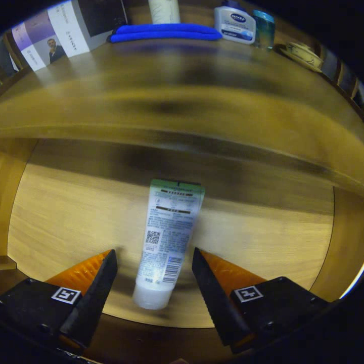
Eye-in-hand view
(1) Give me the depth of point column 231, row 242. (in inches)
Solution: 6.2 inches.
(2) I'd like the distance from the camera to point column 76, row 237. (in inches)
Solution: 6.1 inches.
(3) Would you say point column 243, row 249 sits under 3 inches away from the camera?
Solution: No.
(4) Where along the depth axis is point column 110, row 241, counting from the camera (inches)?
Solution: 6.2 inches.
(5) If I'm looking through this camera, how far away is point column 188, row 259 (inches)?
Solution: 6.0 inches.
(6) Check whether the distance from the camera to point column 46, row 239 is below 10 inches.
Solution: Yes.
